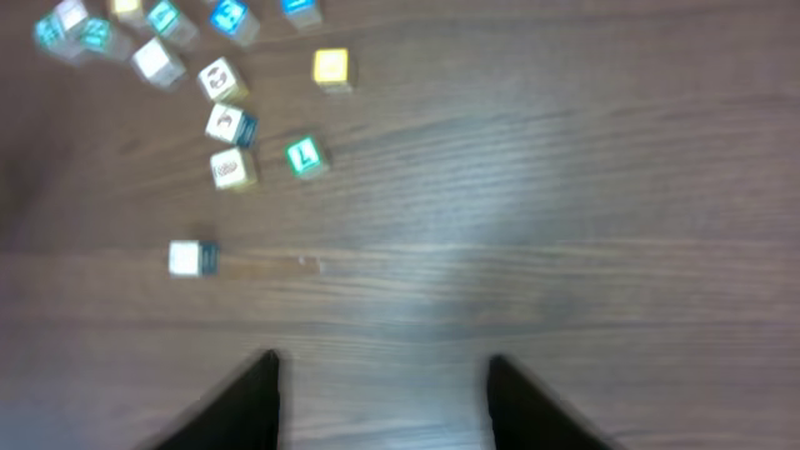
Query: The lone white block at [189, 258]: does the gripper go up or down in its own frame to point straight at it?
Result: Move down.
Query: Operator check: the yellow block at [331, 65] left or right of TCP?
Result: Left!
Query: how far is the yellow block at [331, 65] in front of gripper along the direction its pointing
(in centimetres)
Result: Around 33.0 centimetres forward.
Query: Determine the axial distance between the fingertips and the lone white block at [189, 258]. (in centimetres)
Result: Roughly 26.9 centimetres.
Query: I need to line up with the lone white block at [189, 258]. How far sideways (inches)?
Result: It's 8.0 inches left.
